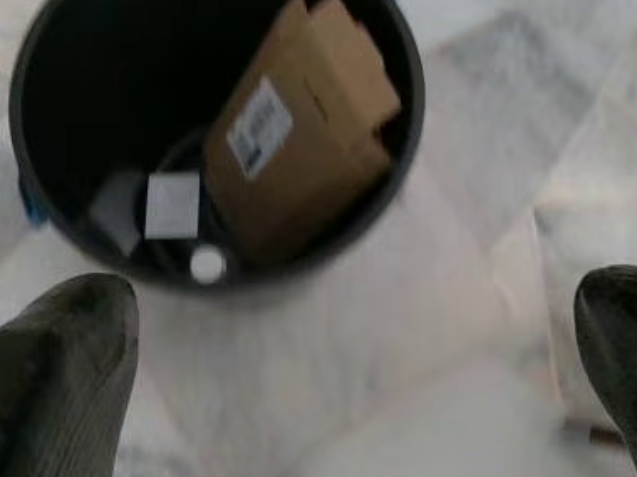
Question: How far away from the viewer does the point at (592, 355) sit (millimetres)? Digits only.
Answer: 103

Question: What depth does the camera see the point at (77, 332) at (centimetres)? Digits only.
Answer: 7

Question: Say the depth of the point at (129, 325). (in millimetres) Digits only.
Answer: 98

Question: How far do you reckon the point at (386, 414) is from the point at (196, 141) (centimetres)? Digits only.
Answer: 36

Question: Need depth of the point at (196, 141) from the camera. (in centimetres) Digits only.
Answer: 75

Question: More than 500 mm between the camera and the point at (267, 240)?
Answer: yes

